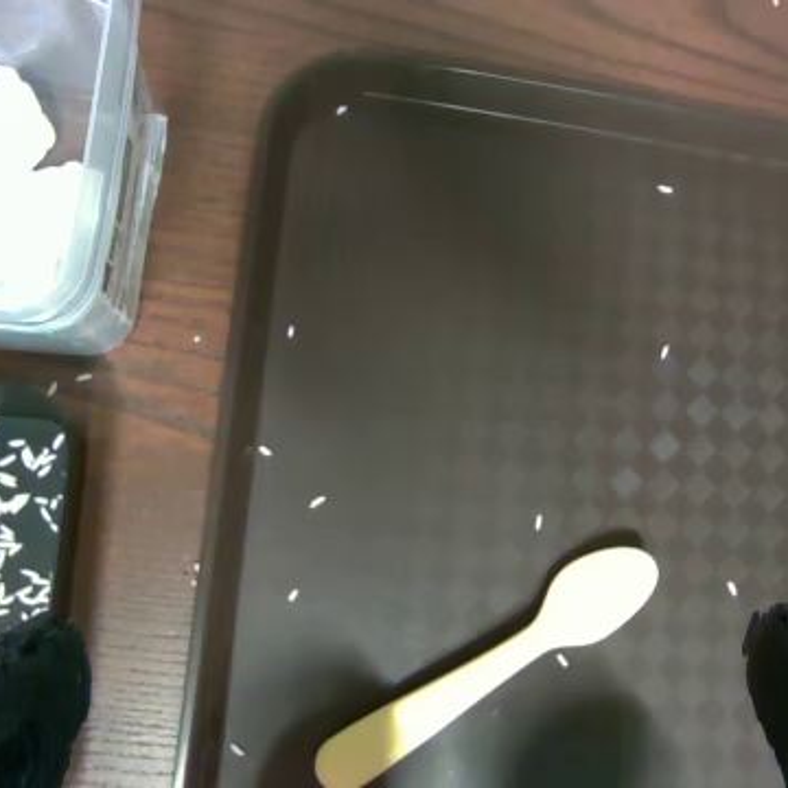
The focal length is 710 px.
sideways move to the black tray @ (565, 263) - 7.0 cm to the right.
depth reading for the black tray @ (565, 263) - 32.6 cm.
